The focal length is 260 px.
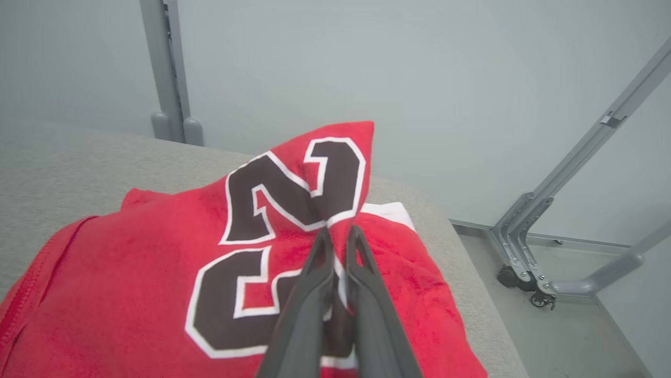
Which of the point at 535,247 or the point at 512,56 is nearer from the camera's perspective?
the point at 512,56

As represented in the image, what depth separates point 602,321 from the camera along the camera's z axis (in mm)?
720

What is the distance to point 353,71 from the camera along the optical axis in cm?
54.9

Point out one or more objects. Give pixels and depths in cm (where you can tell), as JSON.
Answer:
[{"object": "floor", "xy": [565, 335], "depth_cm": 65.8}, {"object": "jersey", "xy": [130, 272]}, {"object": "table", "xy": [63, 168], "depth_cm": 25.2}]

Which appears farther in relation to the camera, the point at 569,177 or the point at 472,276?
the point at 569,177

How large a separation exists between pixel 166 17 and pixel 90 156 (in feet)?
1.27

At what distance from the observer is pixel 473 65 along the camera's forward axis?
540mm

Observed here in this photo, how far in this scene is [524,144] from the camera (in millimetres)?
658

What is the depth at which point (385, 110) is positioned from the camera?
0.60 m

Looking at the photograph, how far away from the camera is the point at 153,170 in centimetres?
28.2

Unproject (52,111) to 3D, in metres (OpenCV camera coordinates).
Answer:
(-0.666, -0.230, 0.589)

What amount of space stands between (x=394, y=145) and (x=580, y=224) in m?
0.72

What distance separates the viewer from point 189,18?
1.589ft

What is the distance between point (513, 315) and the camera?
67.6cm

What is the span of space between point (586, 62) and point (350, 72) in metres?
0.51

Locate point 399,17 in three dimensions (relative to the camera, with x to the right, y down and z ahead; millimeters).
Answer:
(128, -363, 486)

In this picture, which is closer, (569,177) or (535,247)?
(569,177)

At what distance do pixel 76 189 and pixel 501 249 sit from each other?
98.0 centimetres
